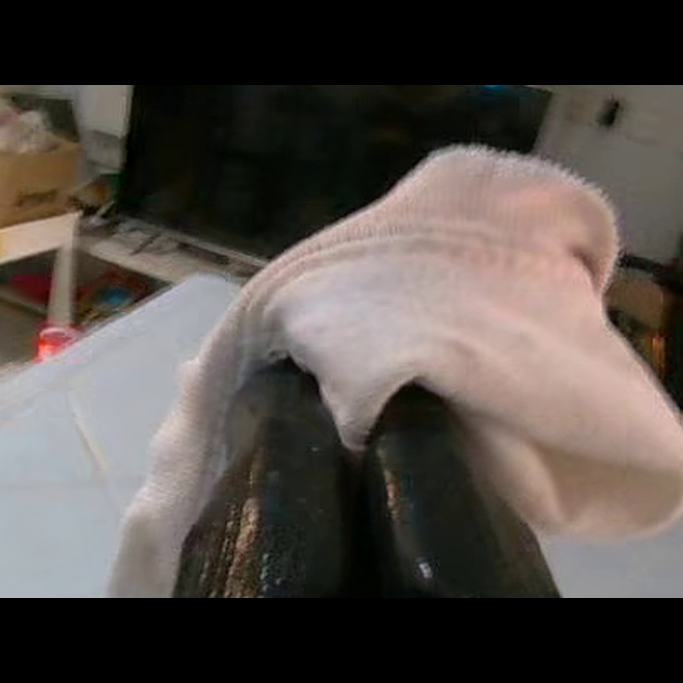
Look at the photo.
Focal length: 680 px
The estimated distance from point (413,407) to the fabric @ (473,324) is 15 millimeters.
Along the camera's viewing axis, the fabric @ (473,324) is 83 millimeters out.
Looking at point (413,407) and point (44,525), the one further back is point (44,525).
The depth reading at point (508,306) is 87 millimeters.
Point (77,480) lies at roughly 440 millimeters from the camera.
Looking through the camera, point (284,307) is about 85 millimeters away.
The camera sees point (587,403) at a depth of 85 millimeters.
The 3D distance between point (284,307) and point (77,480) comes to 404 millimeters.
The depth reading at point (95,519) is 413 millimeters.
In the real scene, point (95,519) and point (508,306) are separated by 387 millimeters, point to point.
